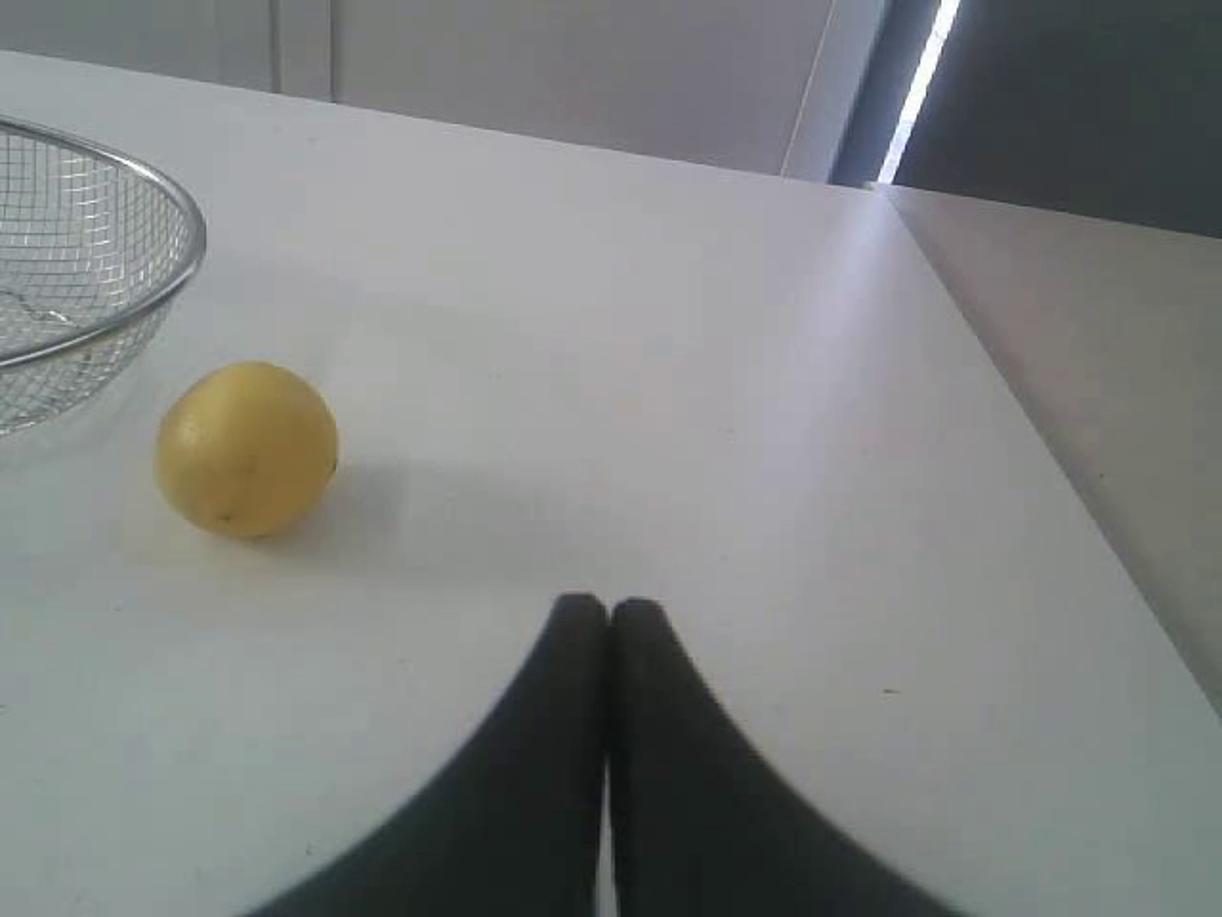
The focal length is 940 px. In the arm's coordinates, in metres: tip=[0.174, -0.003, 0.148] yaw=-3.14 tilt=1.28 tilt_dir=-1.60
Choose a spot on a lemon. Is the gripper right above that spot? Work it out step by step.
Lemon: pixel (249, 447)
Where the gripper would land: below the image
Error right in the image ≈ -0.103 m
Error up in the image ≈ 0.166 m
Image right, in the arm's axes = (cos(yaw), sin(yaw)) = (cos(-3.14), sin(-3.14)) = (-1.000, -0.002)
Image up, in the arm's axes = (-sin(yaw), cos(yaw)) = (0.002, -1.000)
Move = error right * image right + error up * image up = -0.103 * (-1.000, -0.002) + 0.166 * (0.002, -1.000) = (0.103, -0.166) m
Target = tip + move = (0.174, -0.003) + (0.103, -0.166) = (0.277, -0.169) m
Length of the move = sqrt(0.103^2 + (-0.166)^2) = 0.195 m
Lined up (within 0.02 m)? 0.195 >= 0.02, so no
